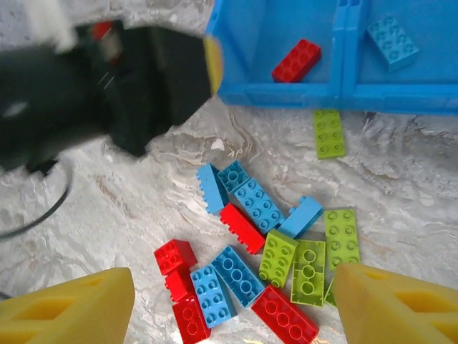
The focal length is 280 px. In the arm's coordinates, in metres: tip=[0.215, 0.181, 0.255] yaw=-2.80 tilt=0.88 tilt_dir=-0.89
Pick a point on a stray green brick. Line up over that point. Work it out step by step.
Stray green brick: at (328, 132)
Going straight down, the gripper lands at: (315, 279)
Error right in the picture ≈ 0.035 m
Error up in the picture ≈ 0.165 m
Picture right, in the arm's axes = (cos(yaw), sin(yaw)) = (cos(-2.80), sin(-2.80)) = (-0.942, -0.335)
Picture up, in the arm's axes = (-sin(yaw), cos(yaw)) = (0.335, -0.942)
Move = error right × picture right + error up × picture up = 0.035 × (-0.942, -0.335) + 0.165 × (0.335, -0.942) = (0.022, -0.167) m
New position = tip + move = (0.215, 0.181) + (0.022, -0.167) = (0.237, 0.014) m
Length of the move = √(0.022² + (-0.167)²) = 0.168 m
Already lined up (within 0.02 m)? 0.168 ≥ 0.02, so no
